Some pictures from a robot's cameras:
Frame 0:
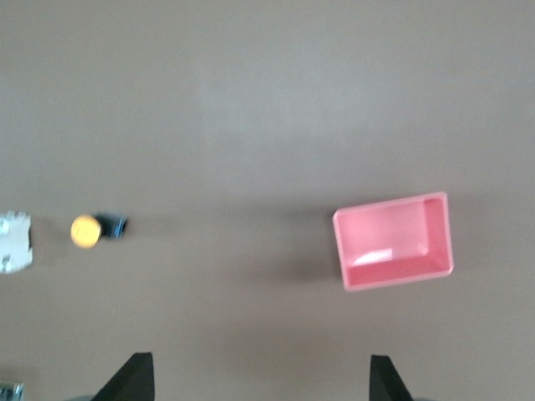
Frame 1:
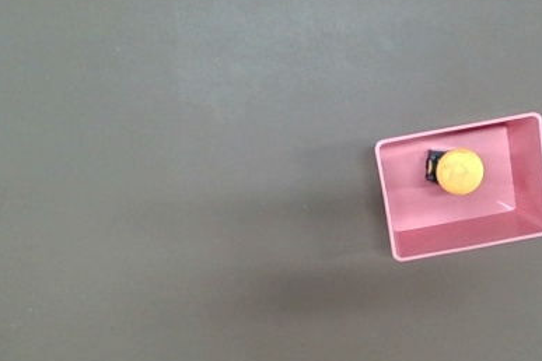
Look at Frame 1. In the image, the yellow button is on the right.
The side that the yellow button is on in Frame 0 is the left.
